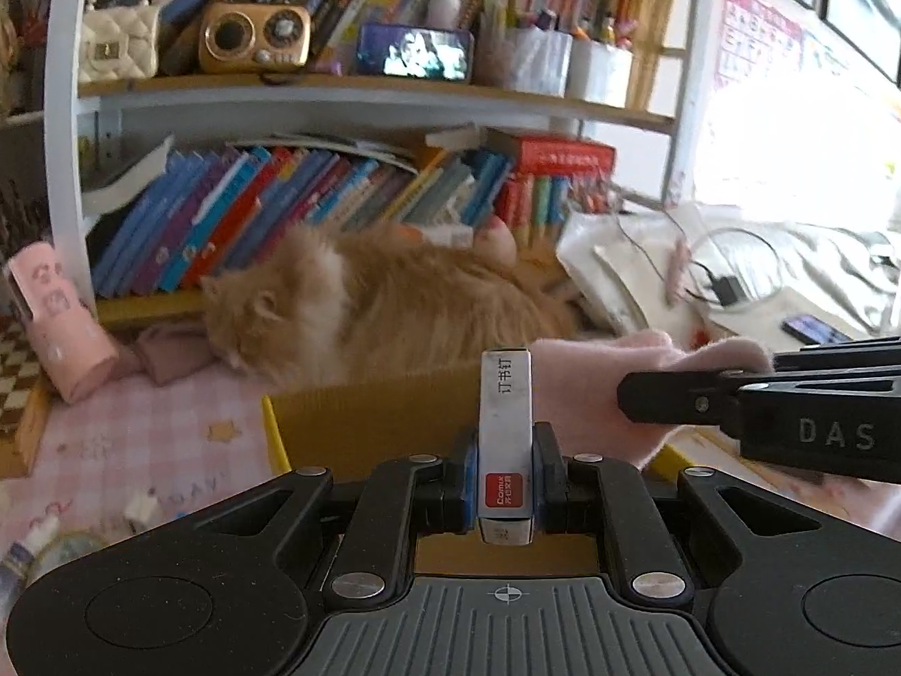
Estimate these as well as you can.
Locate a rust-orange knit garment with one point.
I can't answer that: there isn't a rust-orange knit garment in the photo.
Does the photo show an upright staple box? (Y/N)
Y.
